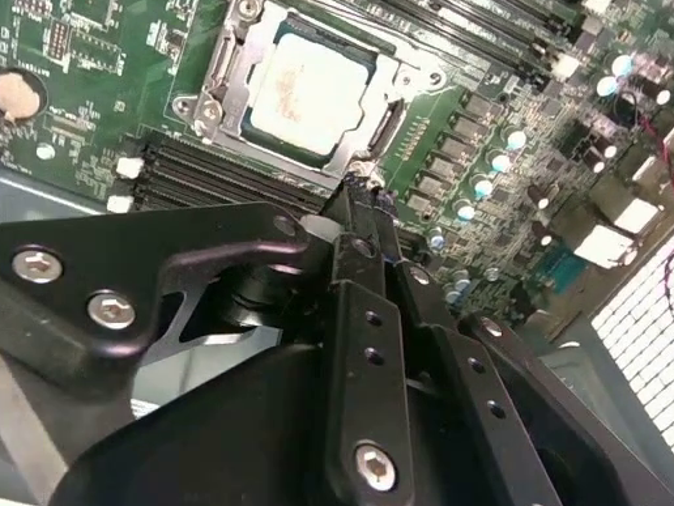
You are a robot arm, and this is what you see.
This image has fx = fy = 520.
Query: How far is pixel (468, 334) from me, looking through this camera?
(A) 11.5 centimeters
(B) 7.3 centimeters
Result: (A) 11.5 centimeters
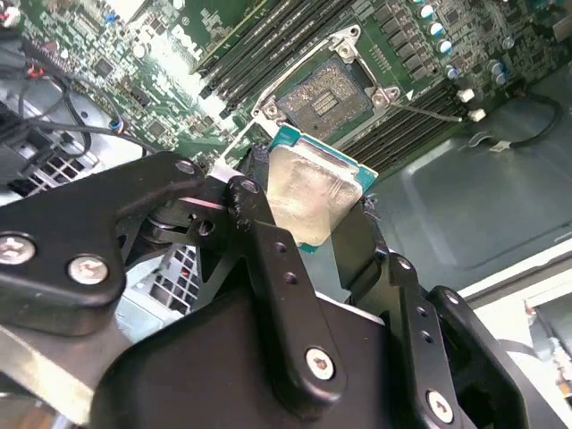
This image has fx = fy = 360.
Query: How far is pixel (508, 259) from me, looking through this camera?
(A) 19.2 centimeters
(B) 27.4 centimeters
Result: (A) 19.2 centimeters
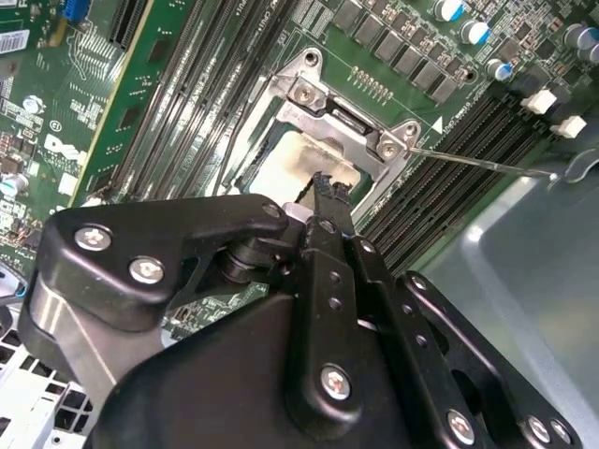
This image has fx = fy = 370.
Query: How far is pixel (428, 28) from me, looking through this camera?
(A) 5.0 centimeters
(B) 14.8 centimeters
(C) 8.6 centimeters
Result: (B) 14.8 centimeters
